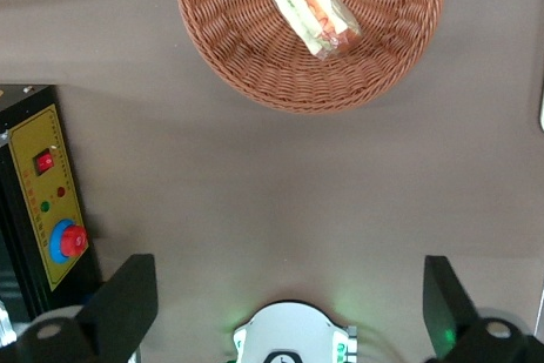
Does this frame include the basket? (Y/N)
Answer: Y.
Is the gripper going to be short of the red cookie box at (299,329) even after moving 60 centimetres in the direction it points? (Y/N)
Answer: Not found.
